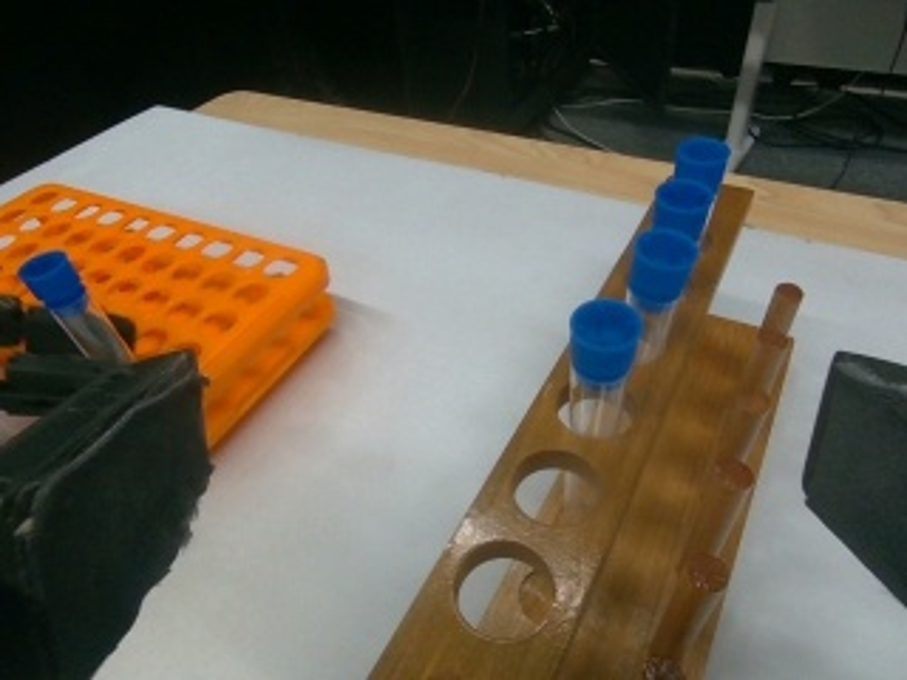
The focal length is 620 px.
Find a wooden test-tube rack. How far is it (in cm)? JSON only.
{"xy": [639, 604], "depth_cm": 20.3}
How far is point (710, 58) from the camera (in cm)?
197.2
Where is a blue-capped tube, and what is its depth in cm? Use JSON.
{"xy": [46, 273], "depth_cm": 20.2}
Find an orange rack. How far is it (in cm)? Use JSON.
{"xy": [219, 290], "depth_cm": 30.9}
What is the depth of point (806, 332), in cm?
30.3
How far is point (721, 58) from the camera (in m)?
1.955
